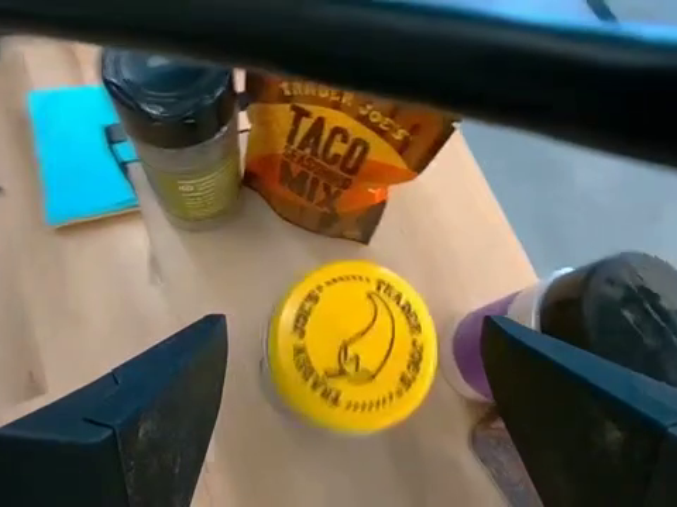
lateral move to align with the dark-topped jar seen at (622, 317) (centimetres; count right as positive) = 8.2
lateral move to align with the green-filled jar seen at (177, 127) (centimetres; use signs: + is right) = -5.6
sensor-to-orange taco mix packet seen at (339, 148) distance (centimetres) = 17.5
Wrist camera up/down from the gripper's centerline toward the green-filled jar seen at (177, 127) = up
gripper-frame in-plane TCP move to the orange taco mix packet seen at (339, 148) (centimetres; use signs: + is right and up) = (0.0, 3.2)
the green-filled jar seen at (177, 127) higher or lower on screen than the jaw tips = higher
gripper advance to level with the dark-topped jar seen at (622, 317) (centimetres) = 2.4
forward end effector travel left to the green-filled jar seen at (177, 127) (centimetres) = 6.2
